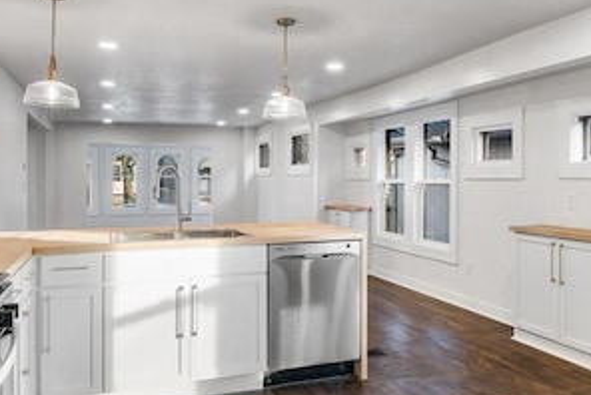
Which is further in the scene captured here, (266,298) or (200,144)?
(200,144)

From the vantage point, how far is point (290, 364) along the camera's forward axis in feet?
11.7

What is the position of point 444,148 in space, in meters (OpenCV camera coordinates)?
(1.61, -0.53, 6.23)

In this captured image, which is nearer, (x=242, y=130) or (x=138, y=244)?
(x=138, y=244)

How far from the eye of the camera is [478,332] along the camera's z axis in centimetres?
480

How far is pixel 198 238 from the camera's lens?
11.5 feet

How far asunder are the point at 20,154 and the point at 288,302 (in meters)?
4.64

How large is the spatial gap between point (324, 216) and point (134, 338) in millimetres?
5198

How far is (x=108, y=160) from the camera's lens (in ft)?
36.3

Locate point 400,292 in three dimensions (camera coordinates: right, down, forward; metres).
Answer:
(1.17, 1.04, 6.47)

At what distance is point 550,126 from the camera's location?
4.67 m

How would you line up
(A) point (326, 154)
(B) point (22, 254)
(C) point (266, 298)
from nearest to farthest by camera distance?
(B) point (22, 254), (C) point (266, 298), (A) point (326, 154)

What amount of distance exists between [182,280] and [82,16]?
1.96m

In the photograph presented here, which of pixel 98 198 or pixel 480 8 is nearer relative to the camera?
pixel 480 8

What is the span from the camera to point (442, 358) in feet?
13.5

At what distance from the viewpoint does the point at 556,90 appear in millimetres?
4581

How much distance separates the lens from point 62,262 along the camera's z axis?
3.16 metres

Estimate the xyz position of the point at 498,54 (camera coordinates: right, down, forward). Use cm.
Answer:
(159, -112, 448)

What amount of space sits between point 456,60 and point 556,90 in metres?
0.89

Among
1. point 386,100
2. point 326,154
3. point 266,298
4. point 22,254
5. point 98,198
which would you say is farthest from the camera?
point 98,198

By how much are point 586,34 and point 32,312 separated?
3.62 metres

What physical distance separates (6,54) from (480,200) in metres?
4.44

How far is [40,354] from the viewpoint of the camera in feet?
10.2
